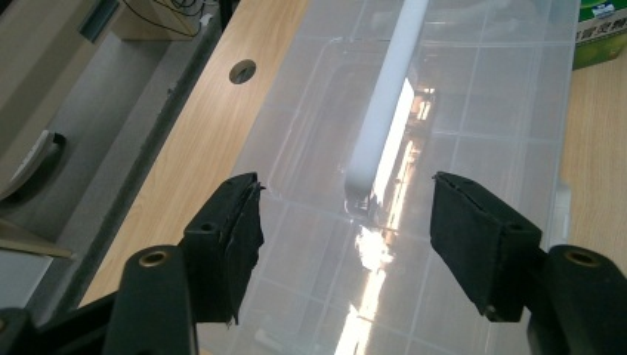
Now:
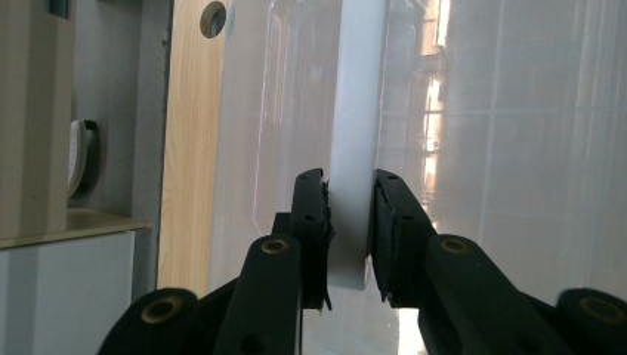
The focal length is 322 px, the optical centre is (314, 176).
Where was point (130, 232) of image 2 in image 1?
[48, 258]
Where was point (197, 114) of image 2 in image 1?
[200, 138]
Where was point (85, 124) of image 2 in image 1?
[53, 136]
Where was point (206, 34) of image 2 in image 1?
[232, 81]
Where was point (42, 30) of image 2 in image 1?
[65, 43]
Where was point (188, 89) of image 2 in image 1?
[199, 117]
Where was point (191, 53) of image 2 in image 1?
[213, 91]
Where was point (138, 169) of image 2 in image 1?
[89, 194]
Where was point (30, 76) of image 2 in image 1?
[31, 74]
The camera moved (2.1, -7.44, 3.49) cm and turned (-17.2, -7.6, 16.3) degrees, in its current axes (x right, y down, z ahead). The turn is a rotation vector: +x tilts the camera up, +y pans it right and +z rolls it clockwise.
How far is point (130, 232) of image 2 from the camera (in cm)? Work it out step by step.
In image 1: (48, 258)
Lens distortion: small
With the camera's turn undone = (48, 258) rotated by (17.2, 7.6, -16.3) degrees = (140, 214)
Shift in y = 214 − 232 = -18 px
Pixels from centre = 214 − 176 = 38 px
Depth = (focal length × move down − pixels from centre × move ahead) ÷ shift = (322 × (-7.44) − 38 × 3.49) ÷ (-18) = (-2395.68 − 132.62) ÷ (-18) = -2528.3 ÷ (-18) = 140.5 cm
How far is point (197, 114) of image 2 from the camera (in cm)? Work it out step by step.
In image 1: (200, 138)
Lens distortion: small
With the camera's turn undone = (200, 138) rotated by (17.2, 7.6, -16.3) degrees = (220, 68)
Shift in y = 68 − 114 = -46 px
Pixels from centre = 68 − 176 = -108 px
Depth = (focal length × move down − pixels from centre × move ahead) ÷ shift = (322 × (-7.44) − (-108) × 3.49) ÷ (-46) = (-2395.68 − (-376.92)) ÷ (-46) = -2018.76 ÷ (-46) = 43.9 cm
